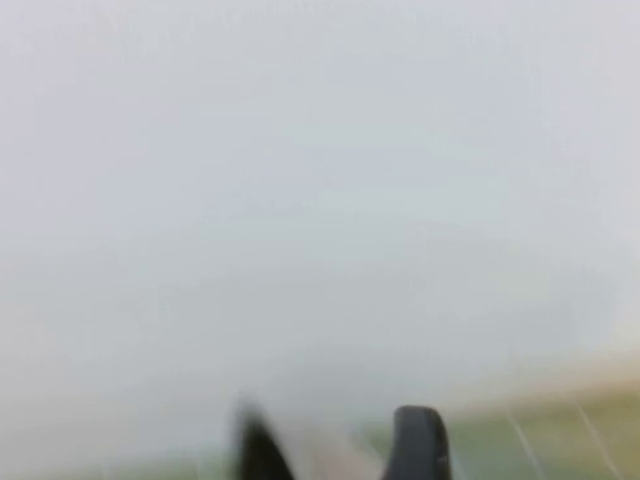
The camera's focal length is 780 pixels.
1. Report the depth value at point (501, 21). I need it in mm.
336 mm from the camera.
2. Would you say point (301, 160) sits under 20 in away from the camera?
yes
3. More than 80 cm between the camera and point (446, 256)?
no
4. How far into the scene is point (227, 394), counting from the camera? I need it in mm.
The camera is 454 mm from point (227, 394).
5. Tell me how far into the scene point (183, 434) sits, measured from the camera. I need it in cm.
That's 46.7 cm.
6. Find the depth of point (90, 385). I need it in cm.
That's 41.9 cm.
